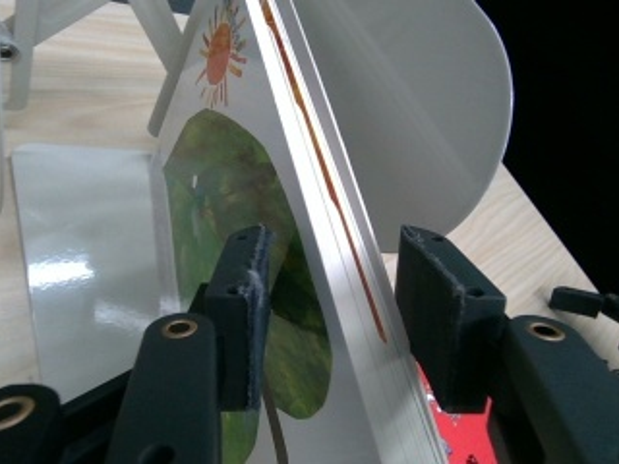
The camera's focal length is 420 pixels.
Q: Which is the closer of the two, the spot at (418, 238) or the spot at (250, 126)?
A: spot at (418, 238)
Q: distance the spot at (498, 308) and the spot at (99, 223)
In centimeters, please. Just the number.
A: 19.1
Q: what depth is the spot at (147, 242) at
In centimeters, please. Just the number.
A: 21.4
Q: Estimate the camera's range to the spot at (99, 223). In centimeters, please. Just the number.
A: 20.5
Q: Find the real distance, not the image one, between the spot at (82, 348) and the spot at (49, 290). In centimeters, please. Just the number.
A: 2.9
Q: Depth estimate for the spot at (49, 290), please. In centimeters, please. Just the number.
A: 17.7
Q: What is the depth separation between the spot at (498, 308) and the spot at (82, 348), the farther of the two? In centimeters, please. Just the number.
A: 10.0
